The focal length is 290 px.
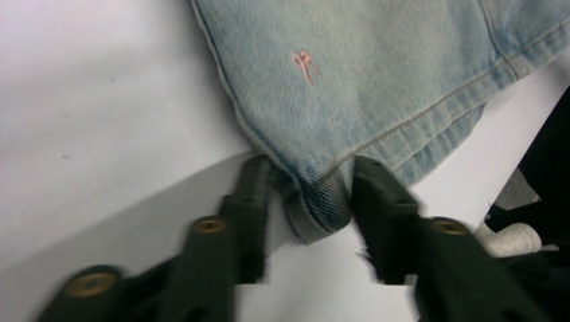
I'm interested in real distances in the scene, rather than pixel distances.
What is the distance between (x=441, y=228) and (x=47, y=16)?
131mm

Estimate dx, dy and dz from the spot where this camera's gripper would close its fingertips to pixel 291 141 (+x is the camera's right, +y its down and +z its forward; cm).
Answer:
(-0.8, -1.4, -1.6)

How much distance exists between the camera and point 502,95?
0.782ft

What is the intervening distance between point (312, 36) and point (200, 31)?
46mm

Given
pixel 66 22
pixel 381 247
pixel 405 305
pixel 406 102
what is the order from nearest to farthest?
1. pixel 381 247
2. pixel 66 22
3. pixel 405 305
4. pixel 406 102

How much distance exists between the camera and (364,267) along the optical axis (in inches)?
5.09

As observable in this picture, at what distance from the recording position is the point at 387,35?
0.507 ft

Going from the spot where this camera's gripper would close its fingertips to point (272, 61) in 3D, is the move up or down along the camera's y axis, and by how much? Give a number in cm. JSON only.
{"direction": "up", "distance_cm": 4.3}

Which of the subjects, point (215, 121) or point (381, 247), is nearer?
point (381, 247)

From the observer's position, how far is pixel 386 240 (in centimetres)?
7.3

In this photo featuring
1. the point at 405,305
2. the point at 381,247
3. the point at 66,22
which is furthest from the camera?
the point at 405,305

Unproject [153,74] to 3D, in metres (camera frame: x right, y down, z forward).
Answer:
(-0.048, -0.032, 0.106)

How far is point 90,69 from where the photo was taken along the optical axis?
0.096 meters

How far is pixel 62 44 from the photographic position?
0.094m

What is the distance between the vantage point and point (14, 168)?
0.080 m

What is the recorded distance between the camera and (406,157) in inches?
5.64

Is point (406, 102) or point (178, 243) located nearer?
point (178, 243)

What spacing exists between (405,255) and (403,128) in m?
0.089

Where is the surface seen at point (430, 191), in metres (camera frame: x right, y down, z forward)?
(0.081, 0.017, 0.162)

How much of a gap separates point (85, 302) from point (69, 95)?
0.231 feet

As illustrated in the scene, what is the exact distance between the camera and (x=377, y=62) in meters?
0.147

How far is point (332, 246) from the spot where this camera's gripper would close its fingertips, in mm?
32

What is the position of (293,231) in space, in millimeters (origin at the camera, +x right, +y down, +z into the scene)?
(3, 28, 117)

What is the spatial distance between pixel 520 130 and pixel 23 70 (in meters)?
0.310

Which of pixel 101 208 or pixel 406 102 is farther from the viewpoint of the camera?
pixel 406 102

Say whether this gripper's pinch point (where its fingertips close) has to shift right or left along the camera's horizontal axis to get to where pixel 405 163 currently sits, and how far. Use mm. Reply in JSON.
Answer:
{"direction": "right", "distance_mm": 49}

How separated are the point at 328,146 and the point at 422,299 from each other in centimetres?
5.9
